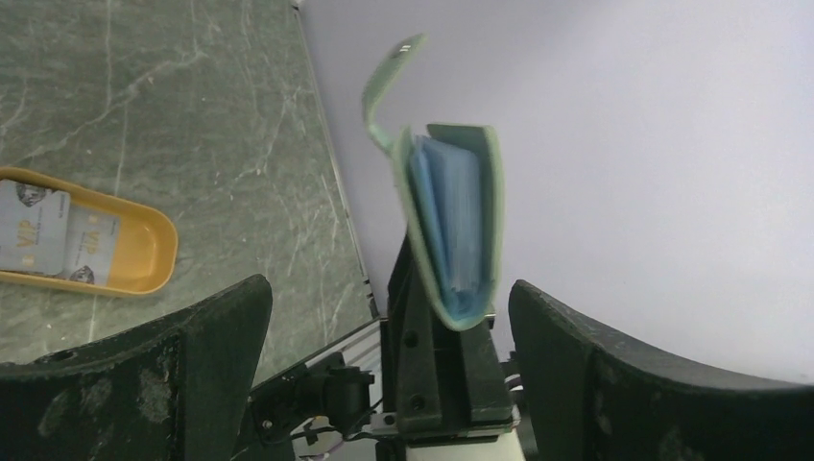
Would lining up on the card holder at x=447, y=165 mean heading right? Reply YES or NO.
YES

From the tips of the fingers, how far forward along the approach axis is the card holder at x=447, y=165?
About 2.8 cm

